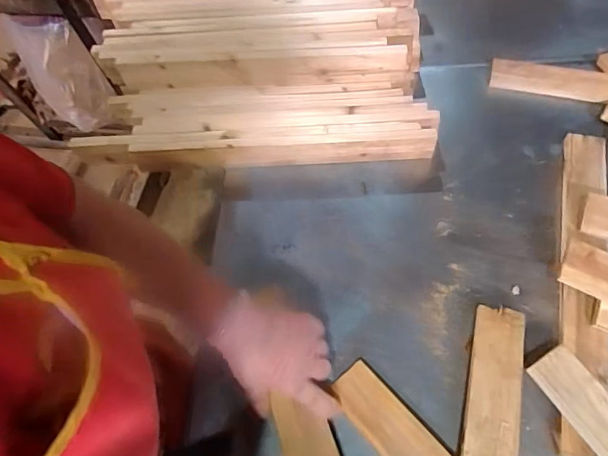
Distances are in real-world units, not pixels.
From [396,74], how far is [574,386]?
1.786ft

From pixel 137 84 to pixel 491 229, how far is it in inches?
27.03

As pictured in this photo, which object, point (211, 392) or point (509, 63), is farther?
point (509, 63)

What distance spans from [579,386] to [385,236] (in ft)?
1.053

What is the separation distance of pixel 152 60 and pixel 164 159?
6.99 inches

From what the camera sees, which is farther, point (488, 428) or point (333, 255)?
point (333, 255)

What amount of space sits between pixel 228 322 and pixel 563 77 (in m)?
0.753

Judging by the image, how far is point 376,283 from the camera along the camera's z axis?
63.7 centimetres

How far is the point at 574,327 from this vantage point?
0.560 m

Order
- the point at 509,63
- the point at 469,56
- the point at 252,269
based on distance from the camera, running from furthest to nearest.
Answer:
the point at 469,56 → the point at 509,63 → the point at 252,269

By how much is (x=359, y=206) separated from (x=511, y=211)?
0.246 metres

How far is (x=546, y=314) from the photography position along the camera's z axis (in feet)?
1.930

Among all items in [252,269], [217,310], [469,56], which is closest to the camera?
[217,310]

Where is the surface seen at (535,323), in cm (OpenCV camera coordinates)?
(32.4, 13.3, 58.5)

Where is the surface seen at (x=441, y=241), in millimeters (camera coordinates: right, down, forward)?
(217, 21, 661)

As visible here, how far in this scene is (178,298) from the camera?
47.9 centimetres

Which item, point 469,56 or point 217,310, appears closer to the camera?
point 217,310

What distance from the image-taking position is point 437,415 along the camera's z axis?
0.552 metres

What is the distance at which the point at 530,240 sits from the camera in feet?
2.120

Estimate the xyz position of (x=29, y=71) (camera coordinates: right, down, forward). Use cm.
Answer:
(-102.2, -58.9, 164.3)

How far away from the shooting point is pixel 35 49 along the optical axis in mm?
1478

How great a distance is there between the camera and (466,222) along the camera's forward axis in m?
0.676

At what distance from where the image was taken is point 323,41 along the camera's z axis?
2.395 feet
